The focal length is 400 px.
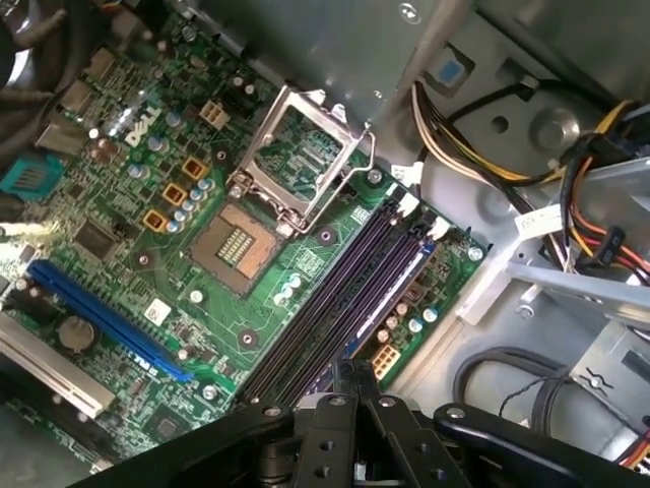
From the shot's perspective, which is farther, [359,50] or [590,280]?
[590,280]

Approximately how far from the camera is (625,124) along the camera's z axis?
0.19 metres

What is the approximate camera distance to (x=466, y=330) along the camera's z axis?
0.24 m

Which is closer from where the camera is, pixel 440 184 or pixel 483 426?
pixel 483 426

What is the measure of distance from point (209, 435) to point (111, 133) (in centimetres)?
19.6

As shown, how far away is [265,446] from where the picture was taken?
101 mm

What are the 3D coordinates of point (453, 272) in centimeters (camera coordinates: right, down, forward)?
(7.3, 1.4, 22.9)

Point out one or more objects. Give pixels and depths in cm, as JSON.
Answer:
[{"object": "ram", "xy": [402, 280], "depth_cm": 21.2}]

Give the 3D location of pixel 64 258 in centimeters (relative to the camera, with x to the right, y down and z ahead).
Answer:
(-15.2, 0.6, 23.0)

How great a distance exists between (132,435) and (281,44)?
0.23 metres

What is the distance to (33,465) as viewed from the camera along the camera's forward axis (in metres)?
0.22

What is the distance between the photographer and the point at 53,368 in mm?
219

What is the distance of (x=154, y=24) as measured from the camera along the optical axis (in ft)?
0.72

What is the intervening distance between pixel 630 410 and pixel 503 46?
0.668ft

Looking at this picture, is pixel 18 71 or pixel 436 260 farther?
pixel 436 260

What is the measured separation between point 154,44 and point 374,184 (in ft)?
0.47

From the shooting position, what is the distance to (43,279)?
221 mm

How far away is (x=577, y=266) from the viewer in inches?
8.23
